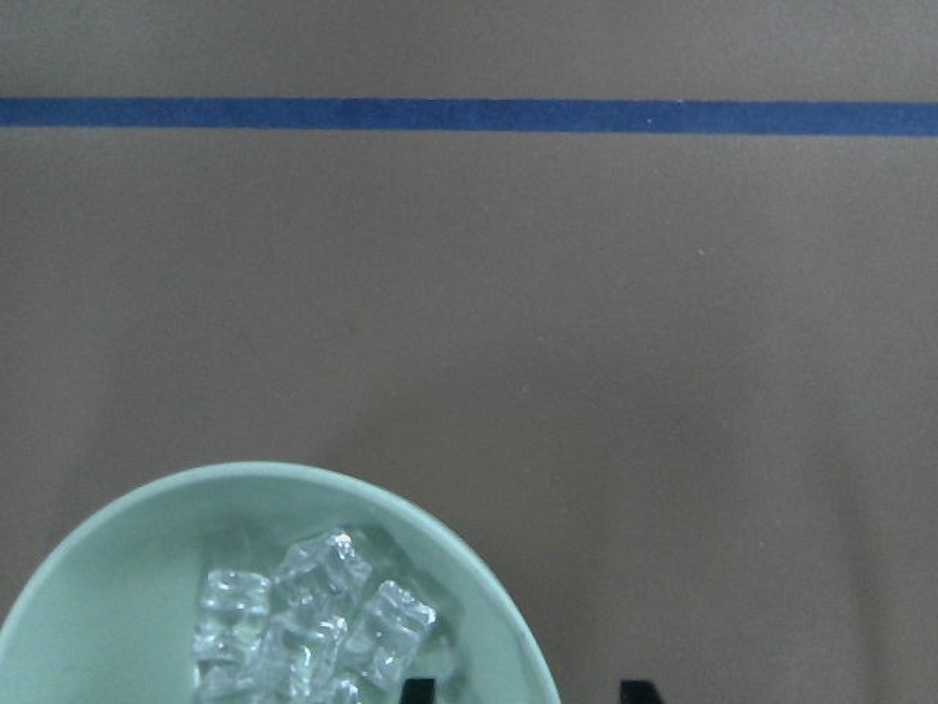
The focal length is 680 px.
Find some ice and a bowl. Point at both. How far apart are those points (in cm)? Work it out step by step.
Ice: pixel (389, 631), depth ≈ 18.7 cm
Bowl: pixel (95, 631), depth ≈ 17.1 cm
Difference across the image ≈ 7.3 cm
Depth difference = 18.7 - 17.1 = 1.6 cm
Total distance = sqrt(difference across the image^2 + depth difference^2) = sqrt(7.3^2 + 1.6^2) = 7.5 cm
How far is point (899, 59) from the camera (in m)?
0.19
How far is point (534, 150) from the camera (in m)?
0.20
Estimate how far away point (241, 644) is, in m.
0.19
